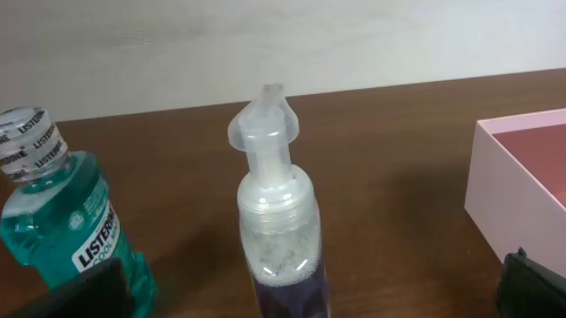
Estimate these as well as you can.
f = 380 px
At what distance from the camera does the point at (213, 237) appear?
Approximately 37.1 cm.
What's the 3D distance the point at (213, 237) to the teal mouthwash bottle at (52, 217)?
About 16.7 cm apart.
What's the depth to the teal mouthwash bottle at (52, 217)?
Maybe 22.0 cm.
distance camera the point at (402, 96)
Close to 57.4 cm.
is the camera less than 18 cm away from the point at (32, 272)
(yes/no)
No.
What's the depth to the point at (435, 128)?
Maybe 47.8 cm.
